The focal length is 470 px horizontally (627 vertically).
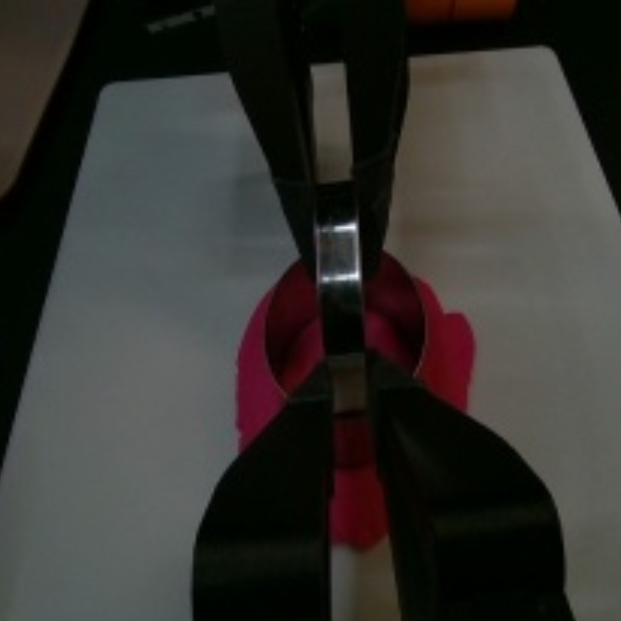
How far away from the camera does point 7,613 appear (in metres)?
0.16

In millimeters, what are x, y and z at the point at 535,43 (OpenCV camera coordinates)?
(138, -123, 281)

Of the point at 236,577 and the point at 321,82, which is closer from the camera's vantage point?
the point at 236,577

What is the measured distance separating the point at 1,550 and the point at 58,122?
0.578ft

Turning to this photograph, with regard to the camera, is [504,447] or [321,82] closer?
[504,447]

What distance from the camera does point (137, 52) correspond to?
297mm

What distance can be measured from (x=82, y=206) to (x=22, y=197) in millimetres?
32

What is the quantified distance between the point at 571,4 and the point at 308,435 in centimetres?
31.0

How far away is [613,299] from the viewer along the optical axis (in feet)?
0.65

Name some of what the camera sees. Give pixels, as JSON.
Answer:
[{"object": "metal wall", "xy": [342, 251]}, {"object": "dough", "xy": [296, 384]}]

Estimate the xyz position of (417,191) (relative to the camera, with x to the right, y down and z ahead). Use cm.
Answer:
(5.3, -4.4, 23.1)

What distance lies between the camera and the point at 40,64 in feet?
0.94

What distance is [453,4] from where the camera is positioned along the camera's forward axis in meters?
0.28

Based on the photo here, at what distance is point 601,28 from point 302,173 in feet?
0.80

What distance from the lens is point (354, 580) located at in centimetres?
15.7

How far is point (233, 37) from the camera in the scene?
0.509ft

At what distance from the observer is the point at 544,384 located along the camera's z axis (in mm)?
184

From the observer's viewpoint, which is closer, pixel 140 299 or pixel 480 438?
pixel 480 438
